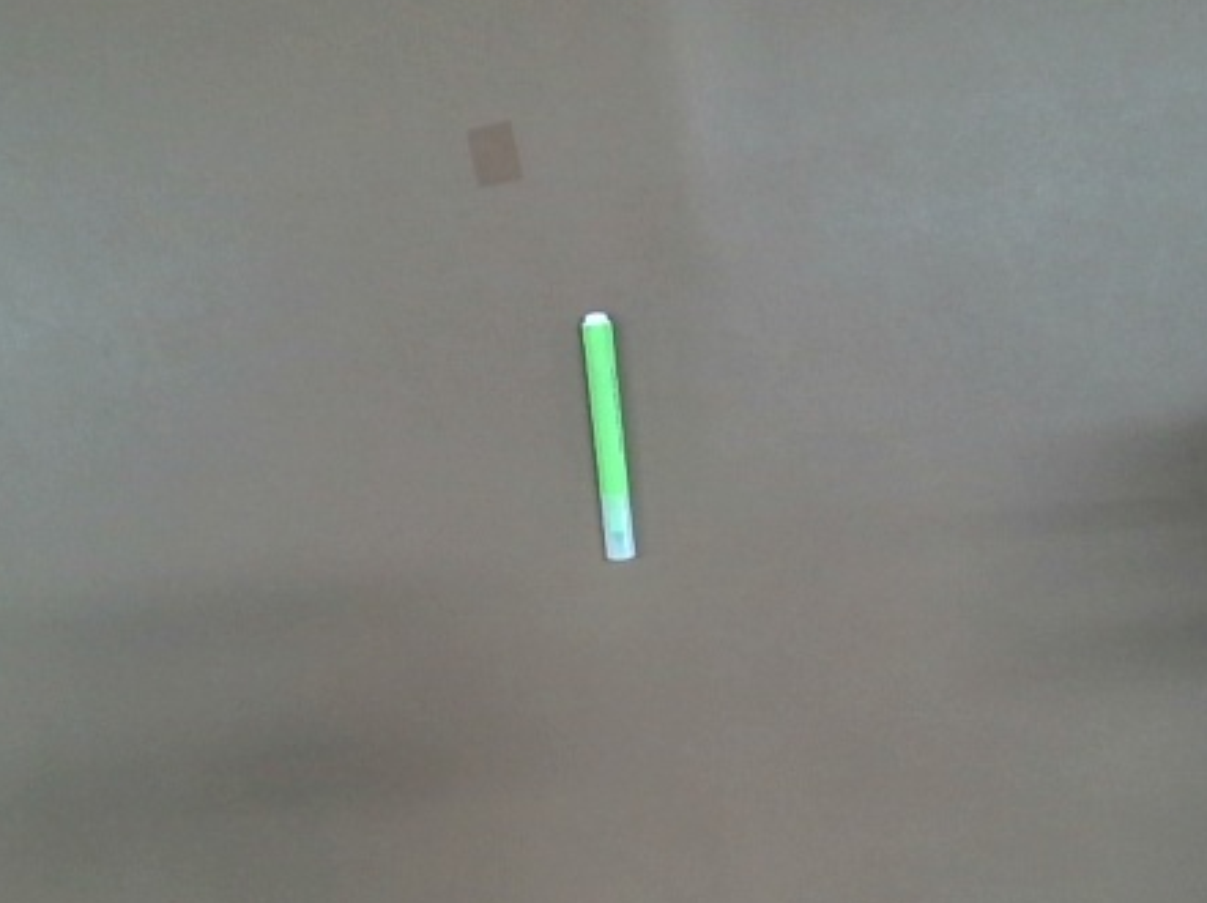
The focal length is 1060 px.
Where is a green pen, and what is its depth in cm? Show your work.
Position in the image: (595, 332)
Endpoints: (595, 312), (622, 560)
Size in the image = sqrt((622 - 595)^2 + (560 - 312)^2) = 249 px
Actual size ≈ 13.4 cm
Depth = focal length * actual size / size in the image = 1060 * 13.4 / 249 = 57.0 cm
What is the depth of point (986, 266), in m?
0.559
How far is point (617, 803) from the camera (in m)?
0.610
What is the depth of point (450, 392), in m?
0.573
